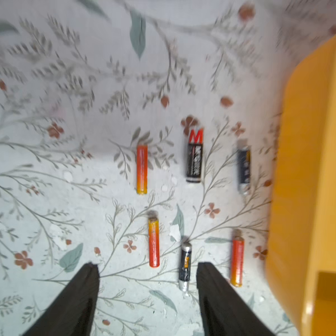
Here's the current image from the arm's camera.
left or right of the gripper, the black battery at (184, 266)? right
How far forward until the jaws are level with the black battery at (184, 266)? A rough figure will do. approximately 6 cm
